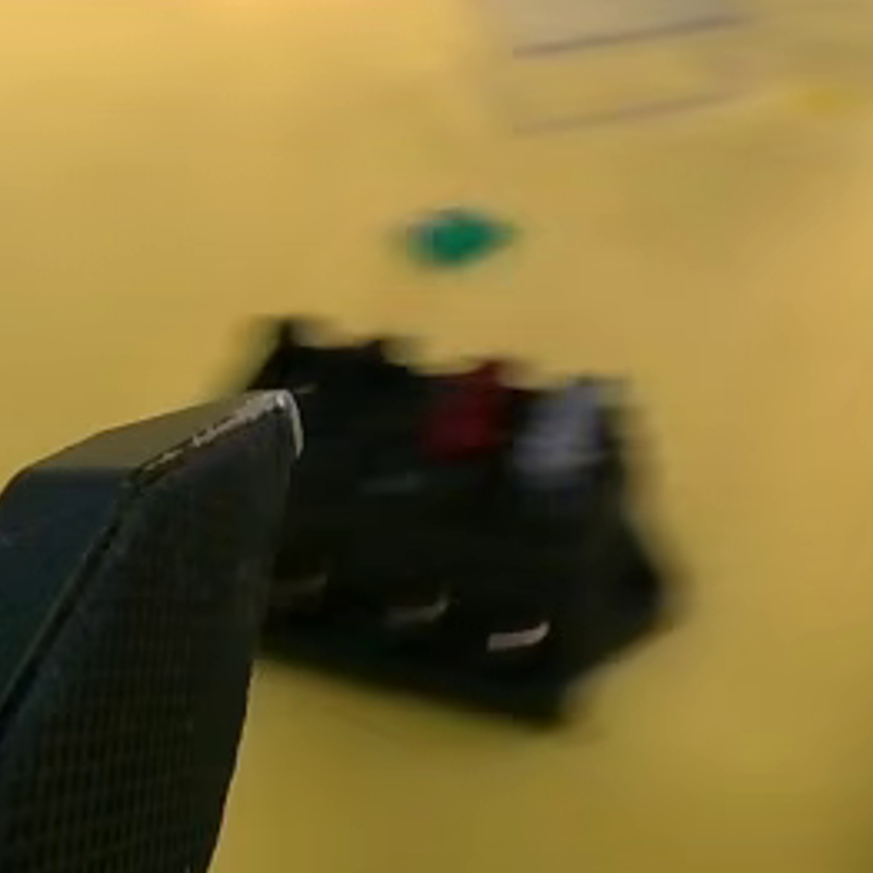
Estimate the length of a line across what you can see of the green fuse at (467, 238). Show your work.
Physical span: about 2.3 cm
Endpoints: (408, 238), (511, 238)
Span in pixels = 511 - 408 = 103 px
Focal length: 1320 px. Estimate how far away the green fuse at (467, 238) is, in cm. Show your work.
Distance from the camera = focal length * physical span / span in pixels = 1320 * 2.3 / 103 = 29.5 cm
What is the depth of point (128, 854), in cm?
6.9
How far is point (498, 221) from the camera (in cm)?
30.0
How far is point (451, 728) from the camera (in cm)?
19.3
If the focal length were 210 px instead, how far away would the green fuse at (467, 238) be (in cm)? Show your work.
Distance from the camera = focal length * physical span / span in pixels = 210 * 2.3 / 103 = 4.7 cm
